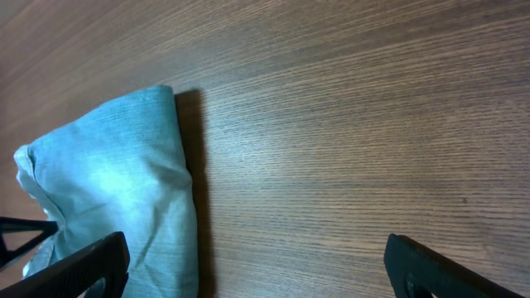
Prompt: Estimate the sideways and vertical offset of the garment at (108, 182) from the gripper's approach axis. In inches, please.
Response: 6.6 inches left and 3.2 inches down

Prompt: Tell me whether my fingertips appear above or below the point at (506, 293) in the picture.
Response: above

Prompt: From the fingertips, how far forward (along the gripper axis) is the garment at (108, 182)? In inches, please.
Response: 6.8 inches

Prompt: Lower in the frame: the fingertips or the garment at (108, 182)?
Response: the fingertips

